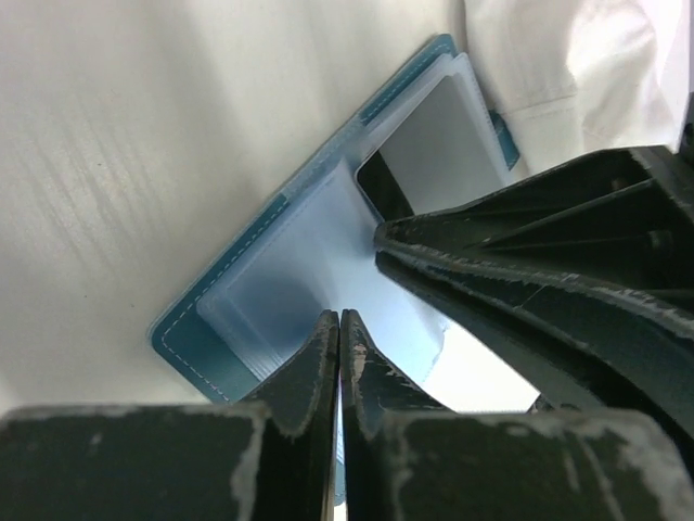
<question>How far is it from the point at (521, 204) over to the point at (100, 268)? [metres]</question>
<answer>about 0.122 m</answer>
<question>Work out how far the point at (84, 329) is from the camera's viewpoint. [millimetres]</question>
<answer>about 114 mm</answer>
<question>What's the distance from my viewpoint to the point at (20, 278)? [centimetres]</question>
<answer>about 10.4 cm</answer>
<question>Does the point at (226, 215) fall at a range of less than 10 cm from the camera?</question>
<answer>nope</answer>
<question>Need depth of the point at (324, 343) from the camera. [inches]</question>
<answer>about 4.4 in</answer>
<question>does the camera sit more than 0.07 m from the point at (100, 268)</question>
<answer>yep</answer>
